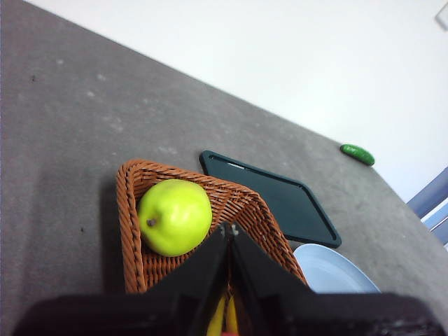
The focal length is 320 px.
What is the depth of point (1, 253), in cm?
25.2
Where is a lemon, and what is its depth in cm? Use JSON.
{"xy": [218, 320], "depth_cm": 10.3}
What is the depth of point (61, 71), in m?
0.492
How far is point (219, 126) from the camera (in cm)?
66.7
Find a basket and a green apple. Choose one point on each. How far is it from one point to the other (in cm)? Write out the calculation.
Basket: at (134, 232), depth ≈ 25.4 cm
Green apple: at (176, 218), depth ≈ 28.1 cm
Difference in the image plane ≈ 3.0 cm
Depth difference = 28.1 - 25.4 = 2.7 cm
Straight-line distance = sqrt(difference in the image plane^2 + depth difference^2) = sqrt(3.0^2 + 2.7^2) = 4.0 cm
